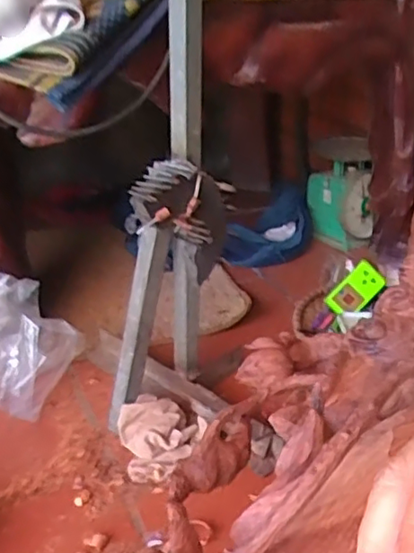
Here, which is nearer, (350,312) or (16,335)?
(16,335)

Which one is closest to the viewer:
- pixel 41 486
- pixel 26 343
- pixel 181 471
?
pixel 181 471

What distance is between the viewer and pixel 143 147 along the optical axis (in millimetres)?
1479

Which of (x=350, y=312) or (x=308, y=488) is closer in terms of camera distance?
(x=308, y=488)

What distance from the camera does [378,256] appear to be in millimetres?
1134

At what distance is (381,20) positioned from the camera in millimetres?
919

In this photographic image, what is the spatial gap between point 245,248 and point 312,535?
2.913 ft

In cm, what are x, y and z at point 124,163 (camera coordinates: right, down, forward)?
(-19.8, -27.1, 152.6)

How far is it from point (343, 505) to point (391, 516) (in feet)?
0.578

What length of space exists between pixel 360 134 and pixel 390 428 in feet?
3.256

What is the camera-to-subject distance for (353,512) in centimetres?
31.9

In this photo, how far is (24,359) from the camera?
32.06 inches

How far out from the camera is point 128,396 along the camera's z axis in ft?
2.454

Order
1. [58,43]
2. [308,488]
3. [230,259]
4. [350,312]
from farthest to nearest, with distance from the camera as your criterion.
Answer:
[230,259], [350,312], [58,43], [308,488]

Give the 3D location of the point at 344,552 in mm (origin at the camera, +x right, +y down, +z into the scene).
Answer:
(69, 138, 296)

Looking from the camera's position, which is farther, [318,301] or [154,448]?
[318,301]

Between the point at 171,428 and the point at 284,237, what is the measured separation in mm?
593

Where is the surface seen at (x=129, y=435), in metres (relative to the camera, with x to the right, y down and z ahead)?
(-0.092, 0.190, 0.728)

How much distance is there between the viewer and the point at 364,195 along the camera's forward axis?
1.197 metres

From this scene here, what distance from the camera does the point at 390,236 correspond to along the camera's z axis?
46.17 inches

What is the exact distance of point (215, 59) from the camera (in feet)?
2.868

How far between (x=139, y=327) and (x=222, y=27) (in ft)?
1.381

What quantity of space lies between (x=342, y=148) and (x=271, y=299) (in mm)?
339
